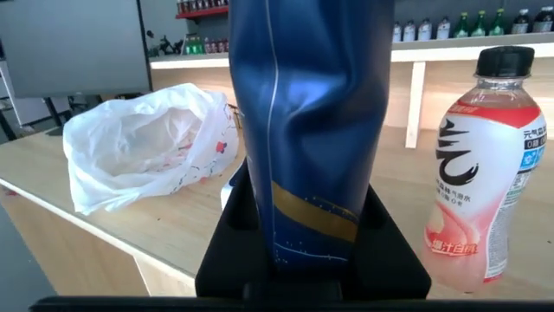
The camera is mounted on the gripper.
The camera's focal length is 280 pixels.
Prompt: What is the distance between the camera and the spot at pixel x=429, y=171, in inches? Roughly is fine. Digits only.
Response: 18

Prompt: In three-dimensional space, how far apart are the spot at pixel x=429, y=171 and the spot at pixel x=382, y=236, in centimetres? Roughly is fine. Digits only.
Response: 44

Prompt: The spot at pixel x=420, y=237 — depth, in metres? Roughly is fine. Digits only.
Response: 0.33

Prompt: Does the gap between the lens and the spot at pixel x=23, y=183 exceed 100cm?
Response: nope

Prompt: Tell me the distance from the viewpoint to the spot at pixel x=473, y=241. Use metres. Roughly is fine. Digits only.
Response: 0.23

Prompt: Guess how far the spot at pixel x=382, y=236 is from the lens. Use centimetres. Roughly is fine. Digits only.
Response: 8

